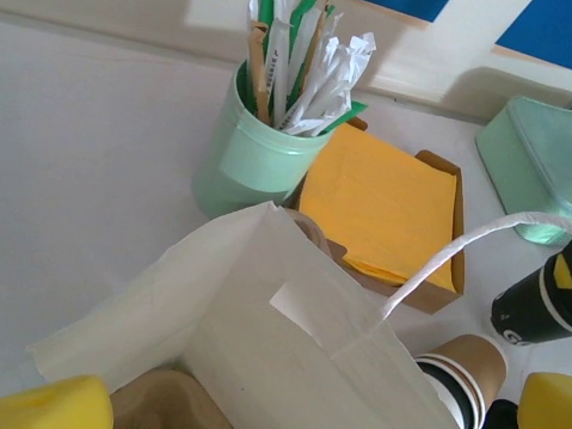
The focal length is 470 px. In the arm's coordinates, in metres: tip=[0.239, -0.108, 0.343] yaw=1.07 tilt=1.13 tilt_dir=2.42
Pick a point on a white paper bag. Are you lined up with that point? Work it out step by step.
White paper bag: at (318, 393)
Where the gripper would land if lowered vertically: below the image
Offset right in the image ≈ 0.073 m
Offset up in the image ≈ 0.052 m
Image right, in the arm's axes = (cos(yaw), sin(yaw)) = (cos(1.07), sin(1.07)) = (0.480, 0.877)
Image up, in the arm's axes = (-sin(yaw), cos(yaw)) = (-0.877, 0.480)
Move = offset right × image right + offset up × image up = 0.073 × (0.480, 0.877) + 0.052 × (-0.877, 0.480) = (-0.011, 0.089) m
New position = tip + move = (0.239, -0.108) + (-0.011, 0.089) = (0.228, -0.019) m
Distance to move = √((-0.011)² + 0.089²) = 0.090 m
Lined up (within 0.02 m)? 0.090 ≥ 0.02, so no
